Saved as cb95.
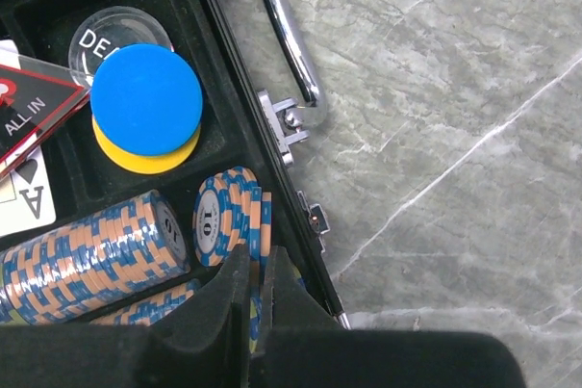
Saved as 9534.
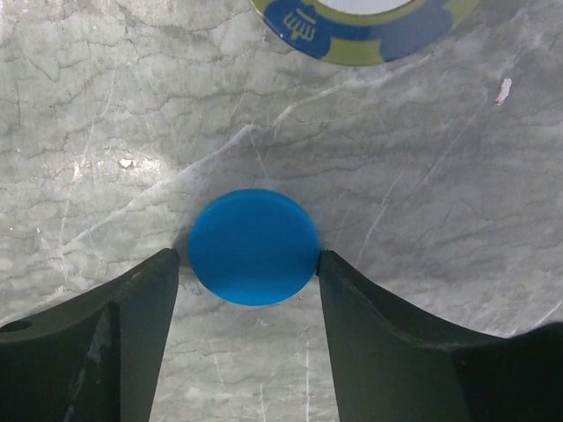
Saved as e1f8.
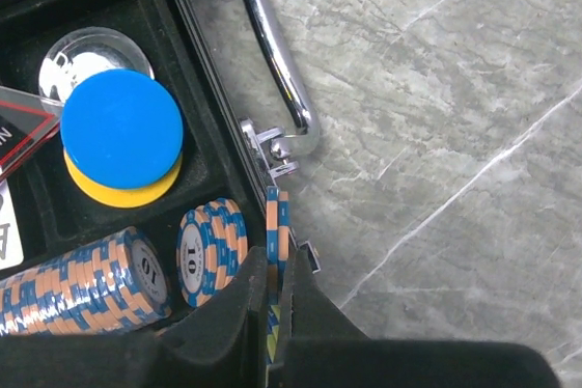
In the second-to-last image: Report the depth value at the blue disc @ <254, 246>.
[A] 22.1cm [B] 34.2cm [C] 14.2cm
C
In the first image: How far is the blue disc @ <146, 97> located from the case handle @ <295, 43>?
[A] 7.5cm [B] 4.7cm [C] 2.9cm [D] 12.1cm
A
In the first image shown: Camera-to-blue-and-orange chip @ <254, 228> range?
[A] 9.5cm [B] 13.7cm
B
